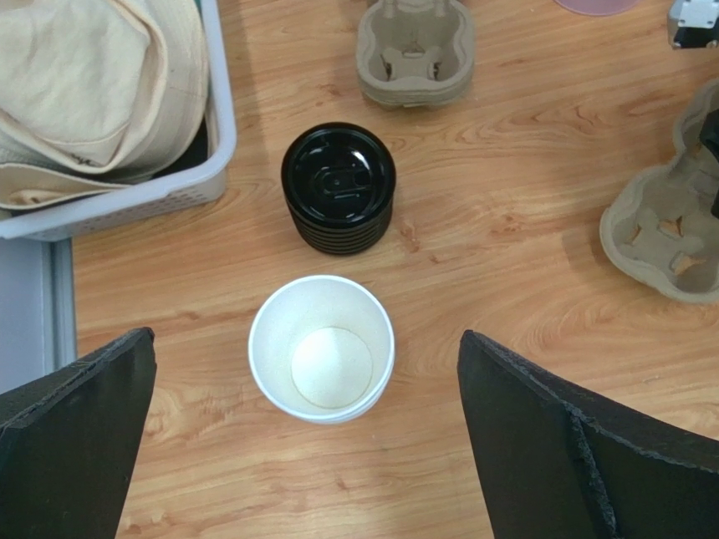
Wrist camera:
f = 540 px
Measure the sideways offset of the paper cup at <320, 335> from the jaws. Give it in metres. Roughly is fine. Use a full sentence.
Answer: The sideways correction needed to align the end effector with the paper cup at <320, 335> is 0.01 m to the right.
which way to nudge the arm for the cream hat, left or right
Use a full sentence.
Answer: With the gripper as reference, the cream hat sits to the left.
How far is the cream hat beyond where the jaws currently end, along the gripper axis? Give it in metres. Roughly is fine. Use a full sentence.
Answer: Moving straight along its axis, the tool tip reaches the level of the cream hat after 0.26 m.
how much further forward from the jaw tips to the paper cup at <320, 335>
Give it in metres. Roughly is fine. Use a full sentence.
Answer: Moving straight along its axis, the tool tip reaches the level of the paper cup at <320, 335> after 0.15 m.
